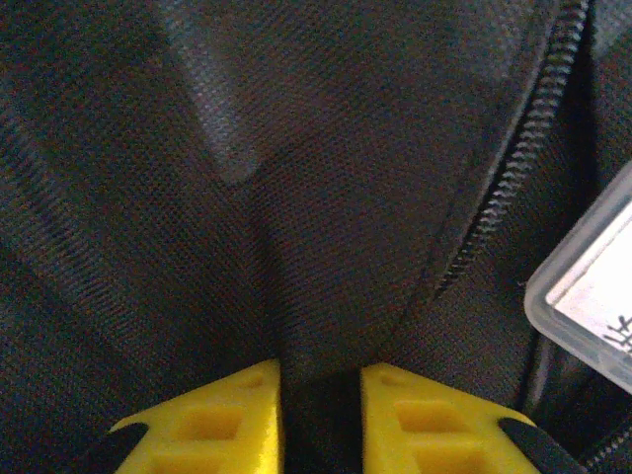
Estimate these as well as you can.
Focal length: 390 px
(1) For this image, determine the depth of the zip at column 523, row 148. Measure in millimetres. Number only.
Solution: 76
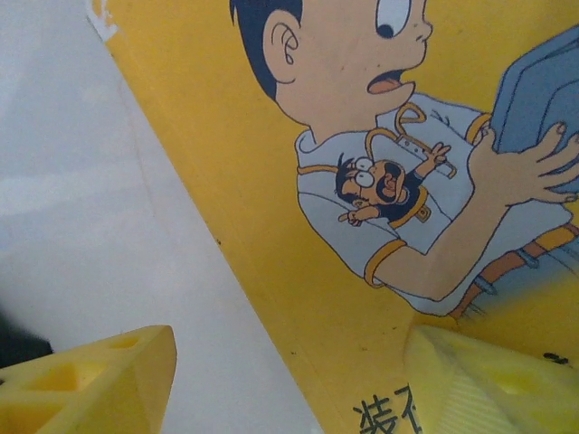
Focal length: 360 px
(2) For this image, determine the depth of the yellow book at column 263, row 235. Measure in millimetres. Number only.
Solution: 99
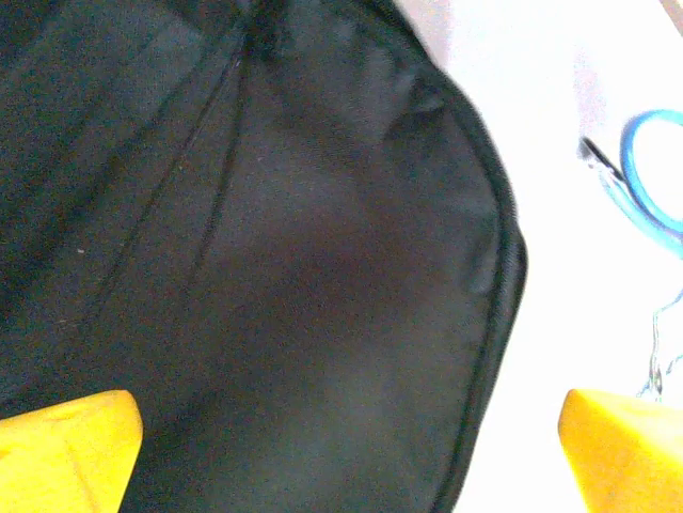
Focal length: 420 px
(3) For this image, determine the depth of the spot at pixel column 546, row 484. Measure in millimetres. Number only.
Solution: 278
